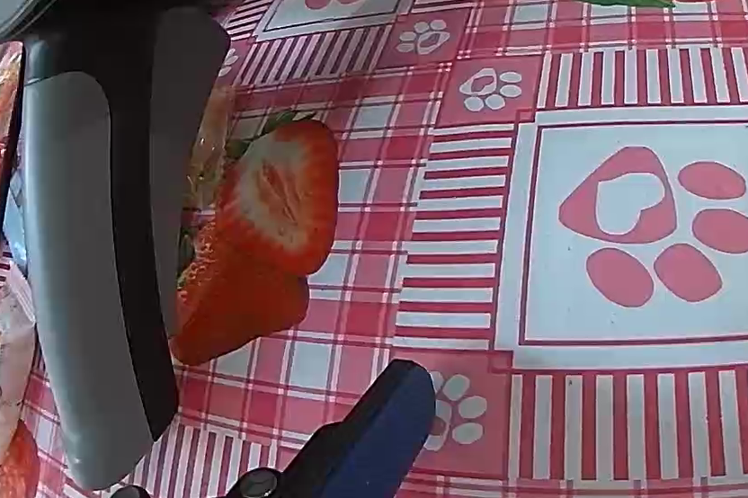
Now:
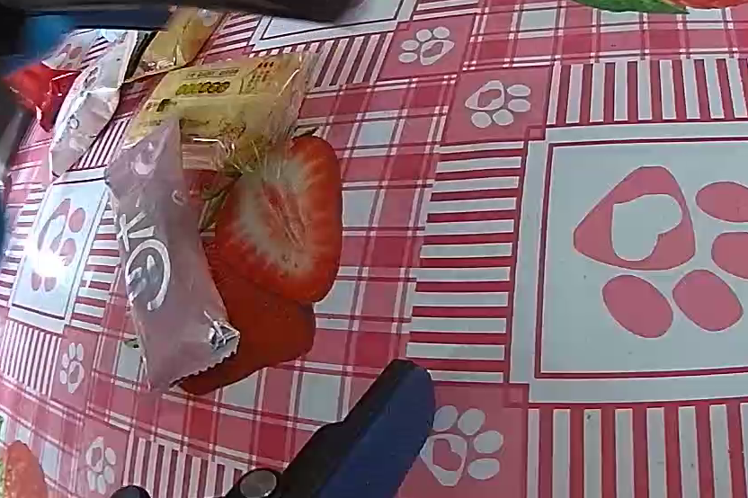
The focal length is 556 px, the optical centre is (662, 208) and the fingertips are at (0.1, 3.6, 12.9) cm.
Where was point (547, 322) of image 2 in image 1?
[532, 292]
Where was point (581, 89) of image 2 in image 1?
[570, 76]
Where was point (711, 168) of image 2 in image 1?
[693, 149]
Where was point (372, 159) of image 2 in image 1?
[369, 140]
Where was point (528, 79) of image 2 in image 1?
[519, 67]
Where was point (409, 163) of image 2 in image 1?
[404, 144]
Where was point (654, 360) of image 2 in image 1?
[635, 328]
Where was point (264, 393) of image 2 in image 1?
[257, 362]
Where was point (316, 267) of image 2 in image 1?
[311, 241]
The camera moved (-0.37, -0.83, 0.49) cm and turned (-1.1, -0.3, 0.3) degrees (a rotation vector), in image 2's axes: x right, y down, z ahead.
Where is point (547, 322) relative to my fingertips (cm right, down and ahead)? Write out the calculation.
In image 1: (532, 292)
Lens distortion: small
Without the rotation = (532, 292) rotated by (1.1, 0.3, -0.3) degrees = (536, 282)
Parallax in y = 282 - 322 = -40 px
Pixels from centre = 282 - 208 = 74 px
Depth = (focal length * move down - pixels from centre * move ahead) / parallax = (556 * (-0.83) - 74 * 0.49) / (-40) = (-461.48 - 36.26) / (-40) = -497.74 / (-40) = 12.4 cm
Right of the camera = (x - centre x) * depth / focal length = (547 - 662) * 12.4 / 556 = -2.6 cm
Down from the camera = (y - centre y) * depth / focal length = (322 - 208) * 12.4 / 556 = 2.5 cm
From the fingertips = (right, down, depth) - fingertips = (-2.6, 2.5, 12.4) - (0.1, 3.6, 12.9) = (-2.7, -1.1, -0.5) cm
Would the fingertips close on that exact spot? maybe
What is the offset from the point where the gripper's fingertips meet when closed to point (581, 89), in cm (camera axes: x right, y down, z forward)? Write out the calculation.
In image 1: (570, 76)
Lens distortion: small
Without the rotation = (570, 76) rotated by (1.1, 0.3, -0.3) degrees = (572, 65)
Parallax in y = 65 - 89 = -24 px
Pixels from centre = 65 - 208 = -143 px
Depth = (focal length * move down - pixels from centre * move ahead) / parallax = (556 * (-0.83) - (-143) * 0.49) / (-24) = (-461.48 - (-70.07)) / (-24) = -391.41 / (-24) = 16.3 cm
Right of the camera = (x - centre x) * depth / focal length = (581 - 662) * 16.3 / 556 = -2.4 cm
Down from the camera = (y - centre y) * depth / focal length = (89 - 208) * 16.3 / 556 = -3.5 cm
From the fingertips = (right, down, depth) - fingertips = (-2.4, -3.5, 16.3) - (0.1, 3.6, 12.9) = (-2.5, -7.1, 3.4) cm
Would the fingertips close on that exact spot? no
